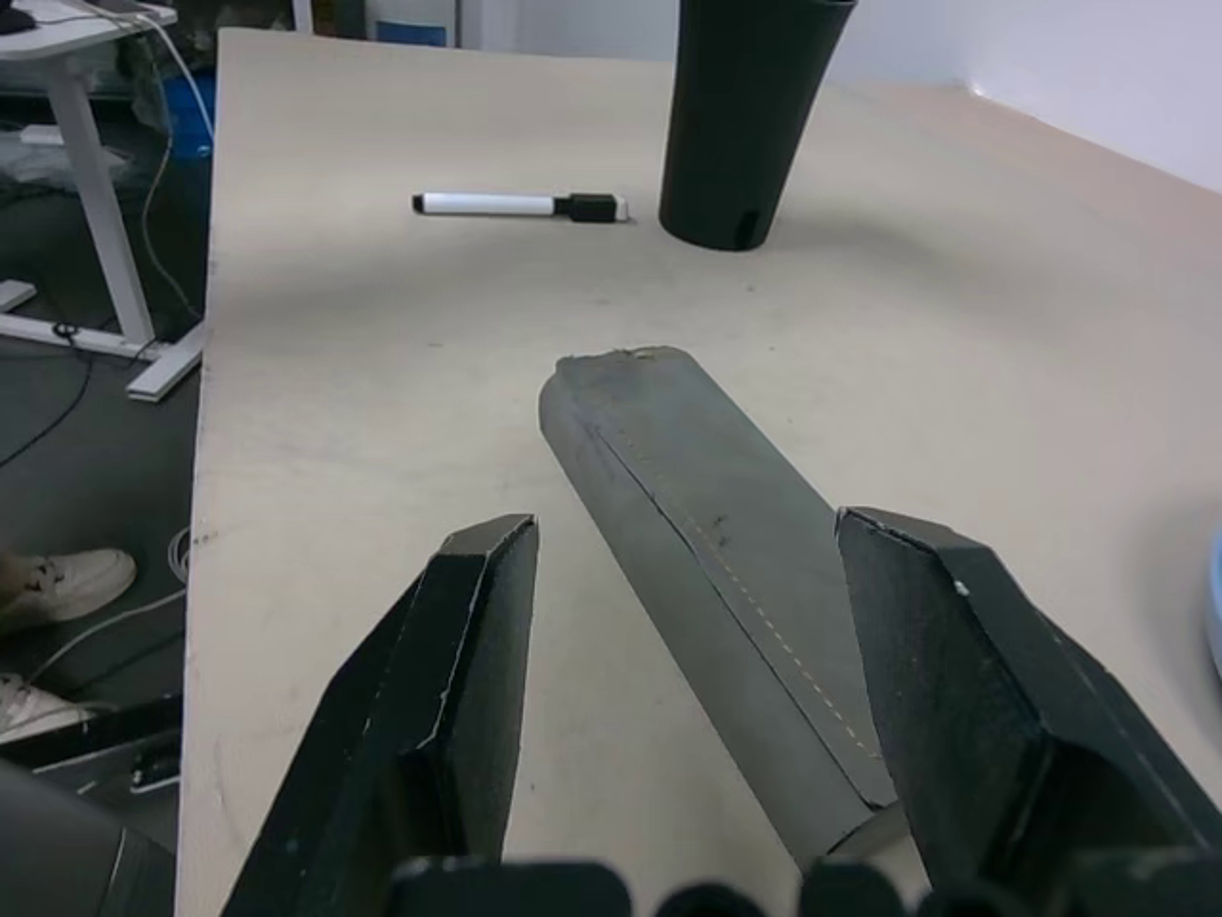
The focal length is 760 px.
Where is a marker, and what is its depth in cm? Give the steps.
Pixel: (583, 209)
Edges: (413, 208), (627, 208)
Size in the image = 627 - 413 = 214 px
Real size: about 10.8 cm
Depth = focal length * real size / size in the image = 760 * 10.8 / 214 = 38.4 cm
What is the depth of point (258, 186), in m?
0.37
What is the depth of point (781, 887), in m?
0.15
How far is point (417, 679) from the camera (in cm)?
6.6
